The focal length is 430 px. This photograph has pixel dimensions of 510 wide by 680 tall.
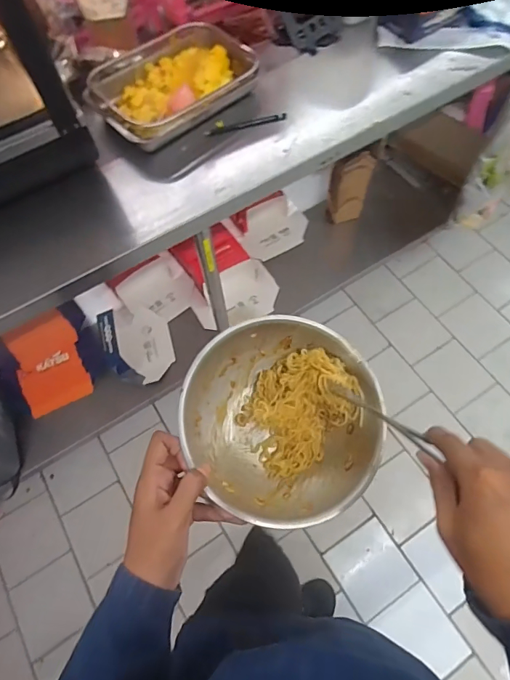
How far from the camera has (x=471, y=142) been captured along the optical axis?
4.966 ft

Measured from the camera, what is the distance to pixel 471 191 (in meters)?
1.254

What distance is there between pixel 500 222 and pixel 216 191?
146.6 centimetres

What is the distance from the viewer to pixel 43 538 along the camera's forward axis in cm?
136.8

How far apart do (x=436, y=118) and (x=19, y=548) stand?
6.602 ft

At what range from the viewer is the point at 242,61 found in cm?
84.0

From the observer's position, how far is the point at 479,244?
1657 millimetres

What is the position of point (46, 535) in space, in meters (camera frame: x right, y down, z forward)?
(-0.667, 0.628, 1.372)

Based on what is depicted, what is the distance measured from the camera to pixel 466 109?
1.519 m

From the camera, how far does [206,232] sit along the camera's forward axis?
0.847 metres

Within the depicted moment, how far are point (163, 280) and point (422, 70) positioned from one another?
951 millimetres

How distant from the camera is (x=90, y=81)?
0.786m

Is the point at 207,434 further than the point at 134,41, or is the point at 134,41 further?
the point at 134,41

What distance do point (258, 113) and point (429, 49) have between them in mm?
399

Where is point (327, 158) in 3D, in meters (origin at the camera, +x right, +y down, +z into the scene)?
(0.139, -0.348, 0.822)

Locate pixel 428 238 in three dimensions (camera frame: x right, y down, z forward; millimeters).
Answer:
(692, -403, 1701)

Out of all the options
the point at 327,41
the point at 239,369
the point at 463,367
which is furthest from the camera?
the point at 463,367

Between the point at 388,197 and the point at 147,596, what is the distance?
1884mm

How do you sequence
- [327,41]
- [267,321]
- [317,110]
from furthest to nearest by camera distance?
1. [327,41]
2. [317,110]
3. [267,321]

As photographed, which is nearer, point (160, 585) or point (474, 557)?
point (474, 557)

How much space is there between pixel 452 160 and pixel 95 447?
164.1cm

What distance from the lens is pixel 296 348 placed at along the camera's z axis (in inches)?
18.23

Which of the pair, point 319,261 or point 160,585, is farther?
point 319,261
